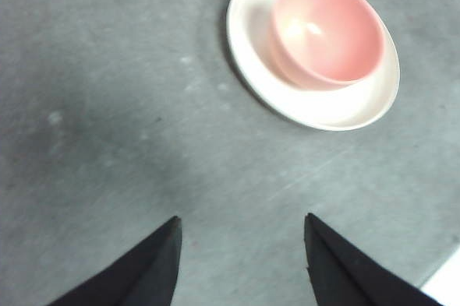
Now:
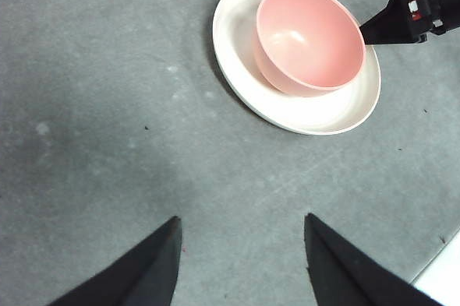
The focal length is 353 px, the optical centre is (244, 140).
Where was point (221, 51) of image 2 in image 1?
[235, 42]
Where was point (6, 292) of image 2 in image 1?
[18, 281]
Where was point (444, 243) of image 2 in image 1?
[457, 242]
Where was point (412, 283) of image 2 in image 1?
[422, 282]
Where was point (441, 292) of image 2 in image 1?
[453, 293]
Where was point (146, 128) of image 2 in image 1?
[158, 119]
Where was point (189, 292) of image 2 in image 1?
[199, 286]
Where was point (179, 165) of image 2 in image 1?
[191, 158]
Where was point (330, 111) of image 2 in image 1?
[345, 106]
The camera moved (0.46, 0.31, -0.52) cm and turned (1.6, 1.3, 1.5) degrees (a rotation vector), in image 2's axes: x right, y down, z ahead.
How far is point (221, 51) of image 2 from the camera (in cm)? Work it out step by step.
Match in image 1: (235, 42)
Lens distortion: small
With the camera's turn undone = (235, 42) rotated by (-1.6, -1.3, -1.5) degrees = (225, 53)
Disparity in x = 225 - 221 = 4 px, too small to triangulate
Depth by eye ≈ 35.5 cm
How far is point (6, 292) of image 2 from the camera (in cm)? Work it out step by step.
Match in image 1: (18, 281)
Lens distortion: small
With the camera's turn undone = (18, 281) rotated by (-1.6, -1.3, -1.5) degrees = (8, 301)
Disparity in y = 301 - 292 = 9 px, too small to triangulate
Depth by eye ≈ 23.7 cm
